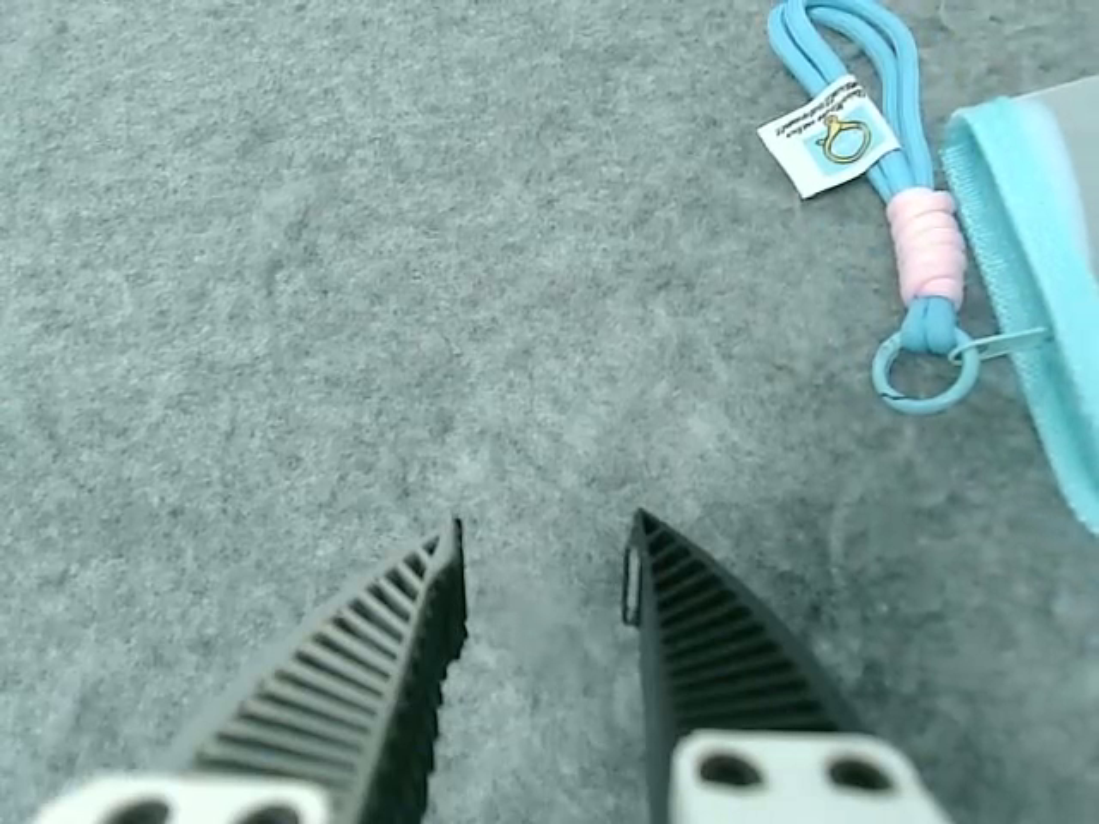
The range from the camera to the small tag is 8.7 in.
Side to side, the width of the small tag is about 1.2 in.
